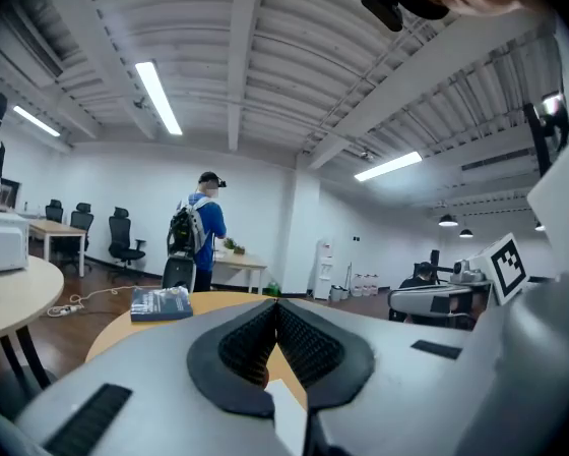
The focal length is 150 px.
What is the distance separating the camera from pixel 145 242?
2227 millimetres

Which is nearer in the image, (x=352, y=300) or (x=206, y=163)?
(x=206, y=163)

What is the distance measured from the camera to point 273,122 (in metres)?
2.266

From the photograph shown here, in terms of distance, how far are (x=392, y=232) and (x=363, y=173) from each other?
275.3 cm

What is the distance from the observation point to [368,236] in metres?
3.815

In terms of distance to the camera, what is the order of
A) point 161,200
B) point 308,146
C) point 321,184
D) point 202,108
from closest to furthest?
point 202,108
point 161,200
point 308,146
point 321,184

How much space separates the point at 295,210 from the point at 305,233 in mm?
507

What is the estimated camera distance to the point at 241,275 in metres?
2.816

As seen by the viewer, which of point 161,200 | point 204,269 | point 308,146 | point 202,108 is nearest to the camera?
point 204,269

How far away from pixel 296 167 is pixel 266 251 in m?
1.836

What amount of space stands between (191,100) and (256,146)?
4.846 feet

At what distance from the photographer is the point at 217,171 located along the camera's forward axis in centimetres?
268.5

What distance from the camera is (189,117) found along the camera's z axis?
6.807 feet

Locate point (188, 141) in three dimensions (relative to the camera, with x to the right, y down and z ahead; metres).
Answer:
(-1.858, -1.683, 2.431)

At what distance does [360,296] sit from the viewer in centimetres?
337.4

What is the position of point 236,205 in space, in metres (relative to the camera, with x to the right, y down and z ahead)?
(-0.918, -0.437, 2.812)

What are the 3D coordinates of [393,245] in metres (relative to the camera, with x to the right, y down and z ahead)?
(3.306, 0.546, 4.127)

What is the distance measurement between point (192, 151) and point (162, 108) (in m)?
1.413

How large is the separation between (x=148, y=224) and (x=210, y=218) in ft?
6.932

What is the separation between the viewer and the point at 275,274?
9.989 feet

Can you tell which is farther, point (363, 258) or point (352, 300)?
point (363, 258)

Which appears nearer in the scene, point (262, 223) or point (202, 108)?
point (202, 108)

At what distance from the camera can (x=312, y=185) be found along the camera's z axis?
121.62 inches
